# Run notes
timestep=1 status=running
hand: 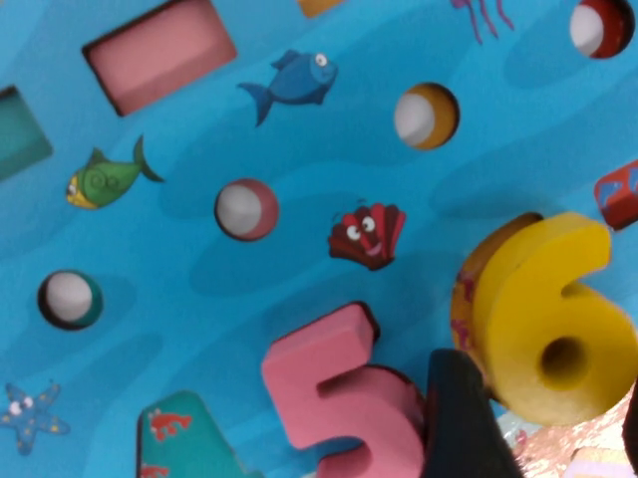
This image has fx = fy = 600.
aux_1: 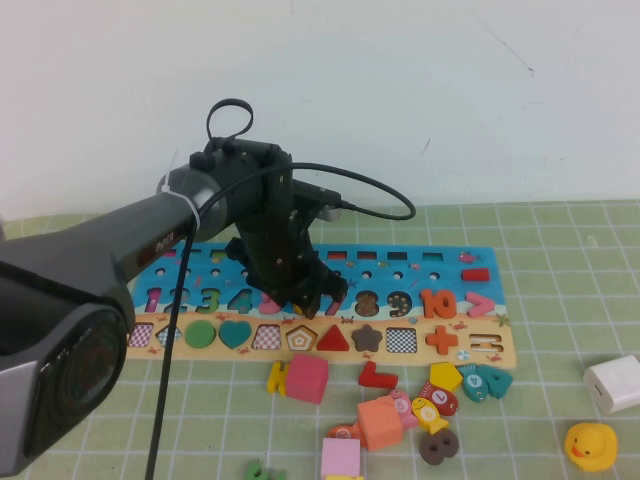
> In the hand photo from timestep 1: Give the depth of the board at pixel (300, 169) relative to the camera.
roughly 11.8cm
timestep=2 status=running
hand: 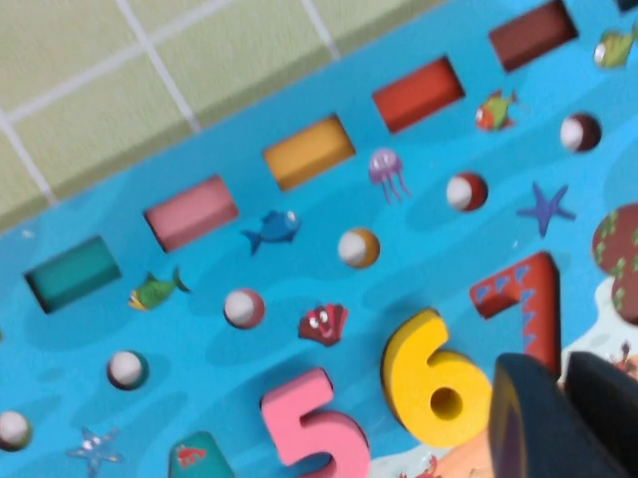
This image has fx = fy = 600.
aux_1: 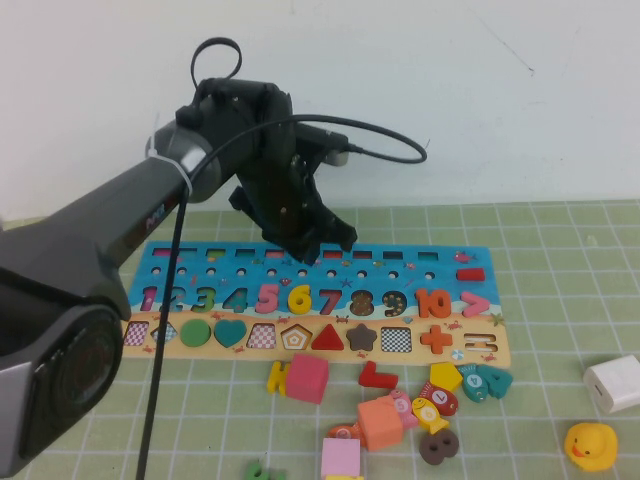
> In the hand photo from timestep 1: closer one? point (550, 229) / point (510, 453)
point (510, 453)
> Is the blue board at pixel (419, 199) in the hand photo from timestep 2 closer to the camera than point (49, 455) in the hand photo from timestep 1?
no
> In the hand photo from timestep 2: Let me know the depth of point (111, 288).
roughly 18.2cm
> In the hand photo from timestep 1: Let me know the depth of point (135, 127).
roughly 11.6cm
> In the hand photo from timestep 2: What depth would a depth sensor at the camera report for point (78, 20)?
roughly 18.4cm
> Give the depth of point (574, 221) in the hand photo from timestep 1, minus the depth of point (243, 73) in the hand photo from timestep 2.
-7.4cm
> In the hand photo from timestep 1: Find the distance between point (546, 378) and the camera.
roughly 11.7cm
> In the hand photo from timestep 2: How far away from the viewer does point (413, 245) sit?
roughly 18.5cm
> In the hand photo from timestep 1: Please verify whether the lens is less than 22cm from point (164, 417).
yes
